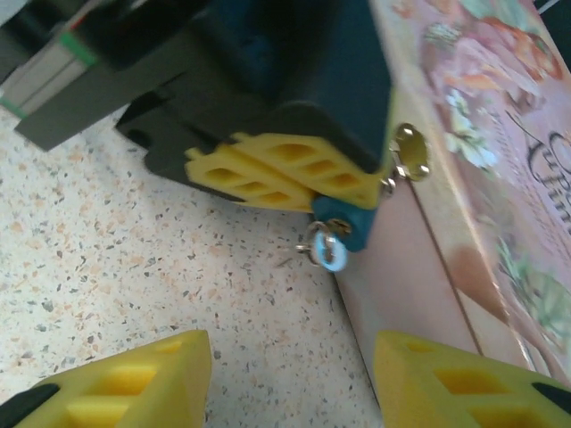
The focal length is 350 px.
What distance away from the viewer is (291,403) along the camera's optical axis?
0.164 metres

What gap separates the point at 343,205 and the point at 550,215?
10.9 cm

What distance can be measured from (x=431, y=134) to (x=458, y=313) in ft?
0.227

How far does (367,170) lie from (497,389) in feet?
0.177

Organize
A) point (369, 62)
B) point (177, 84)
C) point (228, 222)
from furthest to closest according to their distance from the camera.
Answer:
point (228, 222) → point (369, 62) → point (177, 84)

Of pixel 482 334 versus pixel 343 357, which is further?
pixel 343 357

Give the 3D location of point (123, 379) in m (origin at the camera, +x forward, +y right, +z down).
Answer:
(0.074, -0.035, 0.034)

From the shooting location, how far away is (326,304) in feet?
0.620

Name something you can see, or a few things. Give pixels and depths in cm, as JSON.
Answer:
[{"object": "shiny key", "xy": [327, 251], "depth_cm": 11.3}, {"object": "teal padlock", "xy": [351, 225], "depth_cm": 11.6}]

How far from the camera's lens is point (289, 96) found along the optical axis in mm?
65

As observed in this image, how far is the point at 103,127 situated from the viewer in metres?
0.165

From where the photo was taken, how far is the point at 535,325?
127mm

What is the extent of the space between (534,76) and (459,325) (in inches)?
6.28

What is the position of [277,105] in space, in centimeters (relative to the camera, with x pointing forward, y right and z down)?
(6.4, -0.2, -2.1)

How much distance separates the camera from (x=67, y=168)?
15.2cm

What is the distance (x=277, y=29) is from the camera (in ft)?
0.245

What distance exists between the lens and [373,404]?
0.599ft

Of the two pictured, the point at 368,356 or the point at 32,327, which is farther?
the point at 368,356
